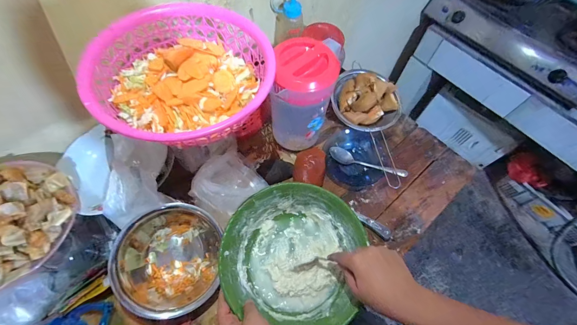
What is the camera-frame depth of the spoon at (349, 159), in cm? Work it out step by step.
Edges: (328, 150), (405, 177)
Physical span parallel to the image plane ≈ 18.7 cm
Apparent span = √((405 - 328)² + (177 - 150)²) = 82 px
Focal length ≈ 260 px
Depth = focal length × physical span / apparent span = 260 × 18.7 / 82 = 59.3 cm
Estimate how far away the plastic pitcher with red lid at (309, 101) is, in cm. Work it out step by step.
Edges: (308, 37), (297, 151)
Physical span parallel to the image plane ≈ 23.9 cm
Apparent span = √((308 - 297)² + (151 - 37)²) = 115 px
Depth = focal length × physical span / apparent span = 260 × 23.9 / 115 = 54.0 cm
